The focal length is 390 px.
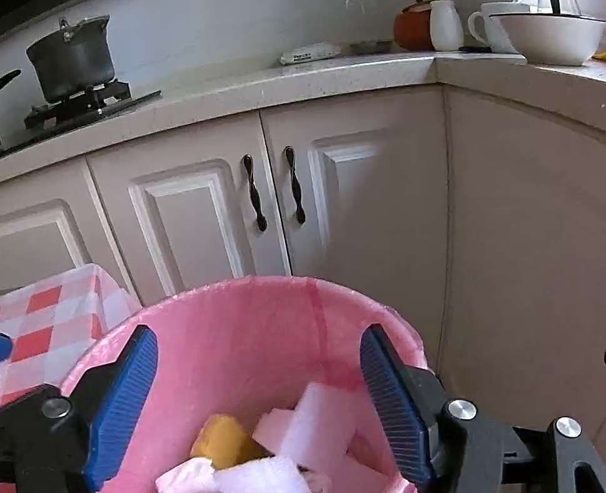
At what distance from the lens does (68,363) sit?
0.34 m

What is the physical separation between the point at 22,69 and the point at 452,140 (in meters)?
1.27

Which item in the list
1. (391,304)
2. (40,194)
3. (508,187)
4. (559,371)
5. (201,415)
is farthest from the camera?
(391,304)

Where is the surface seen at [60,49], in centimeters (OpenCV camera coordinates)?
(-51.8, -43.3, 63.6)

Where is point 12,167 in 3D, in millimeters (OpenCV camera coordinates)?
(-495, -135, 514)

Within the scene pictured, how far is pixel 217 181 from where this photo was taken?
59.6 centimetres

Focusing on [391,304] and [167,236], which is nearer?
[167,236]

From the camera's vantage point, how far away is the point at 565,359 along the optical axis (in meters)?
0.35

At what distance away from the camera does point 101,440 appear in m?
0.07

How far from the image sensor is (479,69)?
403mm

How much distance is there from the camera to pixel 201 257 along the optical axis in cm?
65.9

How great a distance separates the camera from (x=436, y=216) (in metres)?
0.66

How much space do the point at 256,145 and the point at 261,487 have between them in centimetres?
47.8

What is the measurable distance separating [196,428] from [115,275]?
1.423 feet

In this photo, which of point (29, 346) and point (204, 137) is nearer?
point (29, 346)

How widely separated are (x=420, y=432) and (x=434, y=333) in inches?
30.62

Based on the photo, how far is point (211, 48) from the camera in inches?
38.75

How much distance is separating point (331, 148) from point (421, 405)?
0.54 meters

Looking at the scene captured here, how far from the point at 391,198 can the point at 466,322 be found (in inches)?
10.47

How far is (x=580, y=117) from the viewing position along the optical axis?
0.26 metres

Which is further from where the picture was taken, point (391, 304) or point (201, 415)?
point (391, 304)

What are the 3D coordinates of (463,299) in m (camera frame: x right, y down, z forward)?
(0.294, 0.097, 0.656)

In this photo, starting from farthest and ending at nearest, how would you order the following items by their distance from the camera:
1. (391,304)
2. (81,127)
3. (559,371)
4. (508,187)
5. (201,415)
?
1. (391,304)
2. (81,127)
3. (508,187)
4. (559,371)
5. (201,415)
